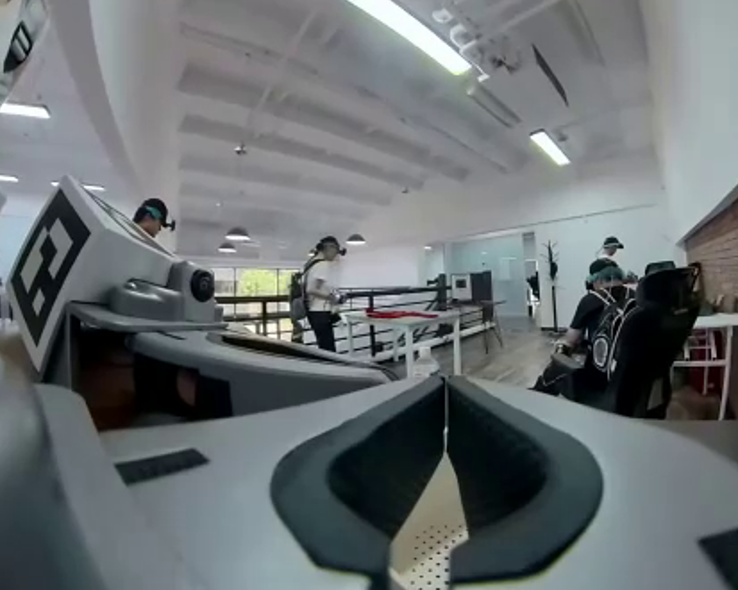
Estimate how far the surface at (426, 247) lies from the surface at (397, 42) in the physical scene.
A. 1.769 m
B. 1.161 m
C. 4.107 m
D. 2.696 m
C. 4.107 m
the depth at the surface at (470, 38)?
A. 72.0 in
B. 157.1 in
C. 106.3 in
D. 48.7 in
D. 48.7 in
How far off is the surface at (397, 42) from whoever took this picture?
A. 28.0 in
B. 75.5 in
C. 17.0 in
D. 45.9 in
B. 75.5 in
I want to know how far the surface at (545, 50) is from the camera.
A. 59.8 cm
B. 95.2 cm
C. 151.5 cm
C. 151.5 cm
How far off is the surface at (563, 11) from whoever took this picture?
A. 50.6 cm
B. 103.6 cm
B. 103.6 cm
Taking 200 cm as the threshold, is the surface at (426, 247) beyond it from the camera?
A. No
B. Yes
B. Yes
